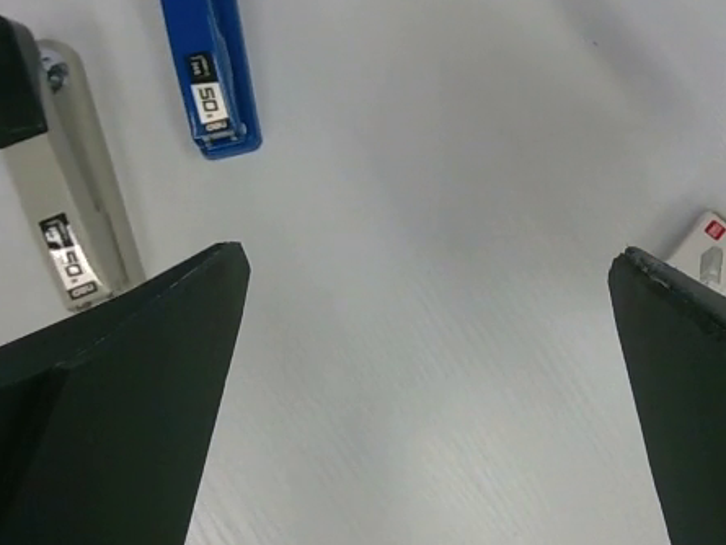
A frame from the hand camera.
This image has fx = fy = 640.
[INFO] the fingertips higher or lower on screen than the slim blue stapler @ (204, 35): Lower.
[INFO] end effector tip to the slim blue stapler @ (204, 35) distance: 21.3 centimetres.
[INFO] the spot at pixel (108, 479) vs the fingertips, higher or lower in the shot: Lower.
